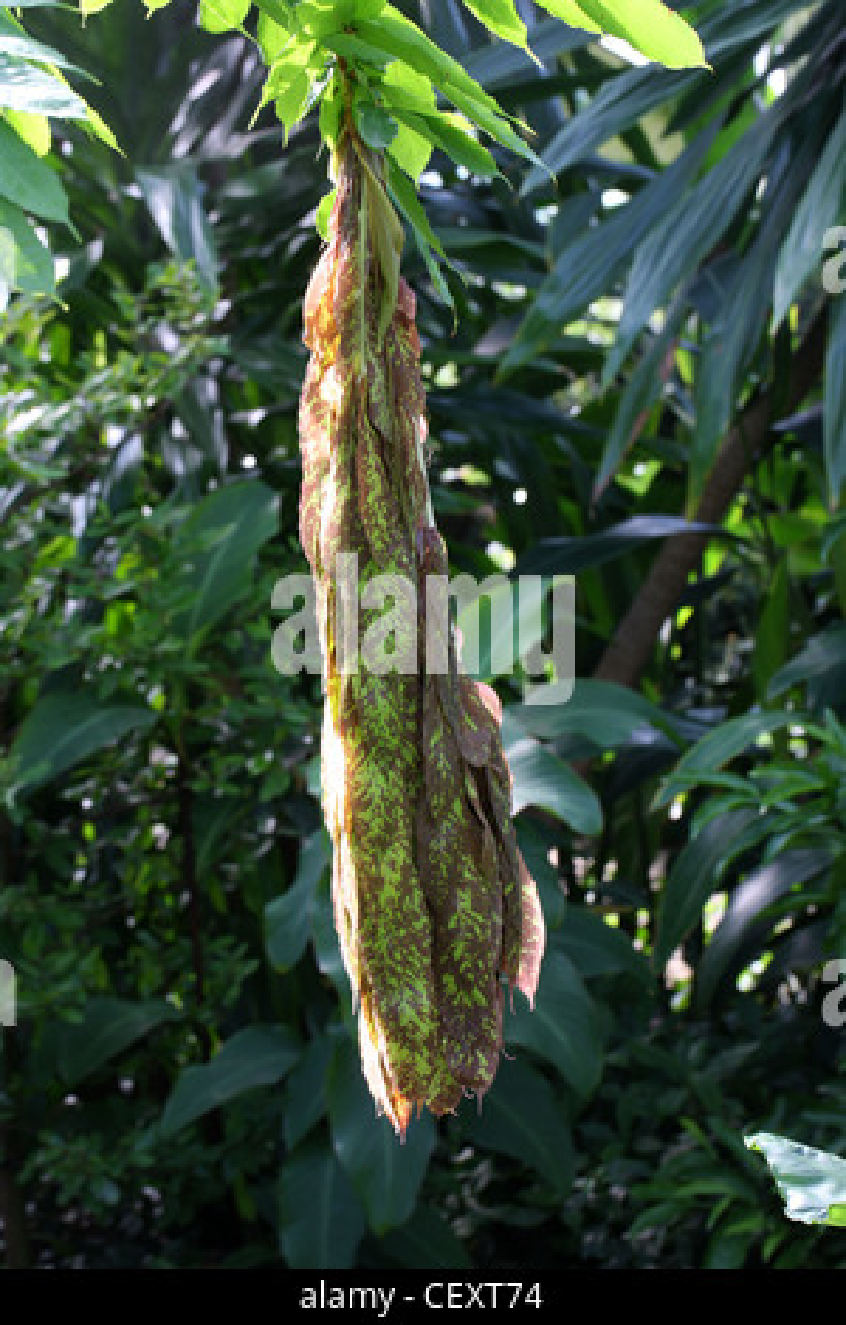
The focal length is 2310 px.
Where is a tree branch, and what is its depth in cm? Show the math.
Pixel: (709, 511)
Opposite edges: (607, 680), (824, 305)
Span in the image = √((824 − 607)² + (680 − 305)²) = 433 px
Physical span ≈ 38.8 cm
Distance from the camera = focal length × physical span / span in the image = 2310 × 38.8 / 433 = 207.0 cm
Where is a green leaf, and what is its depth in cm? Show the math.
Pixel: (737, 334)
Opposite edges: (689, 503), (791, 170)
Span in the image = √((791 − 689)² + (503 − 170)²) = 348 px
Physical span ≈ 27.1 cm
Distance from the camera = focal length × physical span / span in the image = 2310 × 27.1 / 348 = 179.9 cm
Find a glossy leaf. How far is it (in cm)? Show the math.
Pixel: (376, 1145)
Opposite edges: (336, 1044), (404, 1222)
Span in the image = √((404 − 336)² + (1222 − 1044)²) = 191 px
Physical span ≈ 14.2 cm
Distance from the camera = focal length × physical span / span in the image = 2310 × 14.2 / 191 = 171.7 cm
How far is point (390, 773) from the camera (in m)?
0.819
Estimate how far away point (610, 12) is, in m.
0.873
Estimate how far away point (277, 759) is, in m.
1.899
